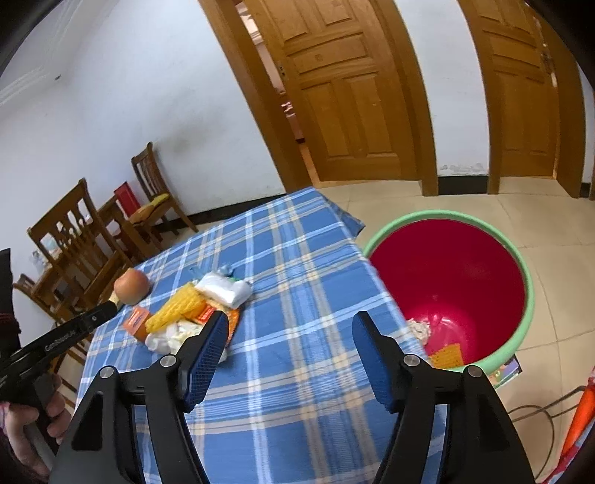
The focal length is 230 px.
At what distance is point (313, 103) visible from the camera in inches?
52.22

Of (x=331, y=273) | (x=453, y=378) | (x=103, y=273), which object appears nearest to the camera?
(x=453, y=378)

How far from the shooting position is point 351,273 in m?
0.256

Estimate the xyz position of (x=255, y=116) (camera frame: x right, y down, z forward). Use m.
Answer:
(-0.218, -0.819, 1.180)

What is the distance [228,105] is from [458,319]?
1.518 metres

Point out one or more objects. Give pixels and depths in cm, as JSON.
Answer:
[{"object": "yellow scrap", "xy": [448, 356], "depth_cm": 33.3}, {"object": "red bin", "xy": [450, 290], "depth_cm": 35.4}]

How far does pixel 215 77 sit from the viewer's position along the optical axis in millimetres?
1036

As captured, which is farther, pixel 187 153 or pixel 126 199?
pixel 126 199

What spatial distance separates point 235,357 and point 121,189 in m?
2.435

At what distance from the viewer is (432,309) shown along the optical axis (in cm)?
39.5

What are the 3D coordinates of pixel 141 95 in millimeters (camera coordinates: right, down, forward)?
(-1188, -1248, 1183)

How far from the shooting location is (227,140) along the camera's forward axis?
1365 mm

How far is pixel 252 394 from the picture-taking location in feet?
0.609

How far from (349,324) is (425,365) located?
5.70 inches

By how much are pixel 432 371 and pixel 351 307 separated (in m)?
0.160

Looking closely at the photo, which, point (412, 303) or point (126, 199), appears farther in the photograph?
point (126, 199)

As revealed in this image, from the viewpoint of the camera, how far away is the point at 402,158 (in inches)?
50.78

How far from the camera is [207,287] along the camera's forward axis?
266mm
